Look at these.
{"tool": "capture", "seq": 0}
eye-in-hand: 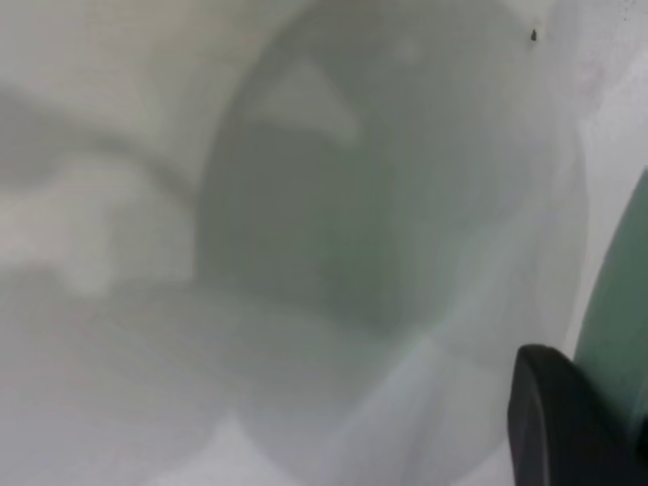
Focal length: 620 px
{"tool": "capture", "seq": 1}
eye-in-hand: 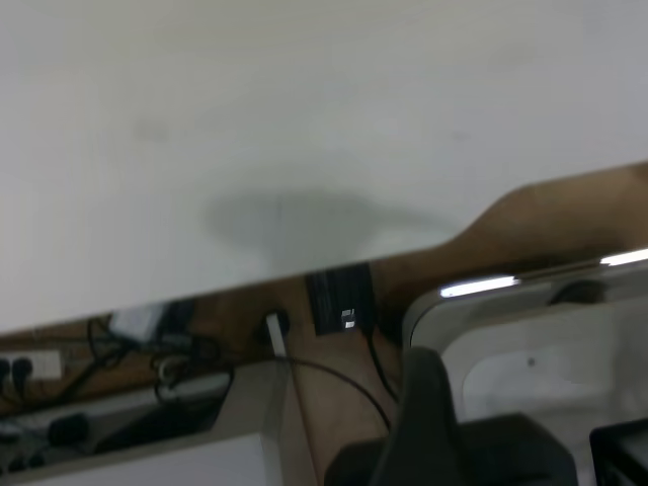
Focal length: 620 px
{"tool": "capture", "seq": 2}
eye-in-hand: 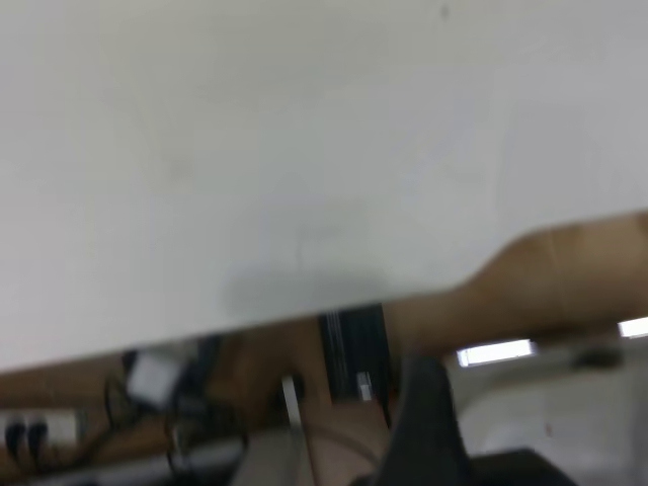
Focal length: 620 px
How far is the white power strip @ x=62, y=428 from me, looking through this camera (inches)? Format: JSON {"answer_in": 38.9}
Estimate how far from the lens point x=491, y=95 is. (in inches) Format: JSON {"answer_in": 14.8}
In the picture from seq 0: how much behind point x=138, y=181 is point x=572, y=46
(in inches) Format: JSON {"answer_in": 4.3}
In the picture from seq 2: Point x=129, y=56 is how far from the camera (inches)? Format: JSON {"answer_in": 14.8}
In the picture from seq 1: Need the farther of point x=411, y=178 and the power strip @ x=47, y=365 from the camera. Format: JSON {"answer": "power strip @ x=47, y=365"}
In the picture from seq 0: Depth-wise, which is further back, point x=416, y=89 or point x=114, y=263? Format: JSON {"answer": "point x=416, y=89"}
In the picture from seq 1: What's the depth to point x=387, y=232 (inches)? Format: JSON {"answer_in": 14.1}
